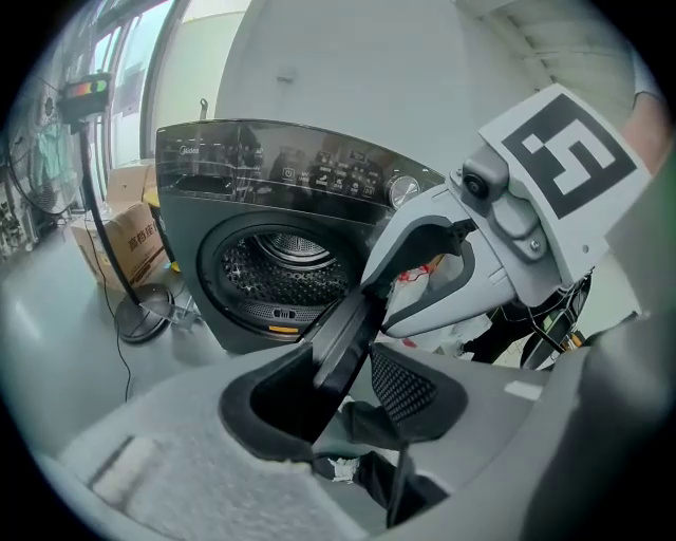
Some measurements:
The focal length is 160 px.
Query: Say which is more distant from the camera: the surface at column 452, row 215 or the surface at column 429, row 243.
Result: surface at column 429, row 243
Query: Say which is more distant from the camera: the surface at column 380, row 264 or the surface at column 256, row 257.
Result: surface at column 256, row 257
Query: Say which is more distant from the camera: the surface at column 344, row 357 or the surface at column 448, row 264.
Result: surface at column 448, row 264
